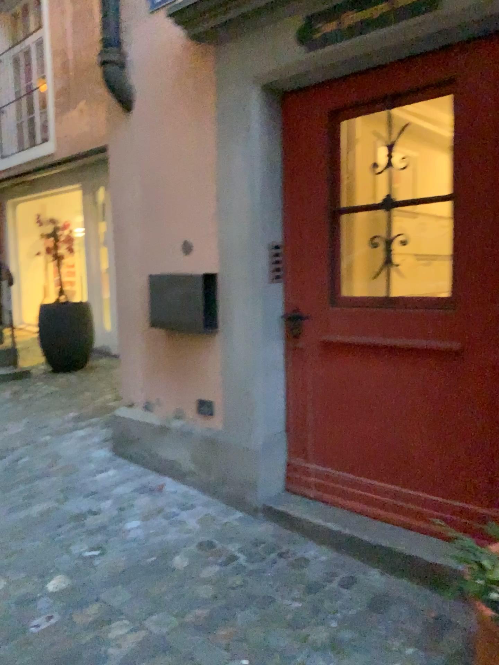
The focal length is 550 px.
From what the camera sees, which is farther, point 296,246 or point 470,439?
point 296,246

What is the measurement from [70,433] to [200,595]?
1877 millimetres

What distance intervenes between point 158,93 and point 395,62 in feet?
4.06

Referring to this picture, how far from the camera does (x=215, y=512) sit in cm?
262

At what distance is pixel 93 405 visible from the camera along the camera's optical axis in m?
4.16

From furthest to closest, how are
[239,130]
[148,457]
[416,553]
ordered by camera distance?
1. [148,457]
2. [239,130]
3. [416,553]

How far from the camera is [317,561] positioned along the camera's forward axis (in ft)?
7.25

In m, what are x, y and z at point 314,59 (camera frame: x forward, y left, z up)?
(2.24, -0.27, 1.07)

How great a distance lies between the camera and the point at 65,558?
220cm

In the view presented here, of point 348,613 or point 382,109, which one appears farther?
point 382,109

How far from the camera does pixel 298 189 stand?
256 cm

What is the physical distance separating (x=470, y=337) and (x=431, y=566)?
2.83 feet

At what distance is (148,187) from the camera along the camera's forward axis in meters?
2.97

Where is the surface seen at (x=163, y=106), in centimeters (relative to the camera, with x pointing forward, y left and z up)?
(284, 43, 112)

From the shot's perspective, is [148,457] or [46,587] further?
[148,457]

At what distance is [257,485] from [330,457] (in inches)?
14.4

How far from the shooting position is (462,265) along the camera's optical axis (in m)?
2.06

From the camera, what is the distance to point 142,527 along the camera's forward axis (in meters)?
2.45

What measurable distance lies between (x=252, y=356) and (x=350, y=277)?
4.67ft

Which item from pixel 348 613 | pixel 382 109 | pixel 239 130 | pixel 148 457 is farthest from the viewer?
pixel 148 457

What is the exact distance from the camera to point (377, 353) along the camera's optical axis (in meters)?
2.36

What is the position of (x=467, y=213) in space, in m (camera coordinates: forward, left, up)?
(2.03, -0.81, 0.41)

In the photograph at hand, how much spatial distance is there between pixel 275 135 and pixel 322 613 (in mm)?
2010
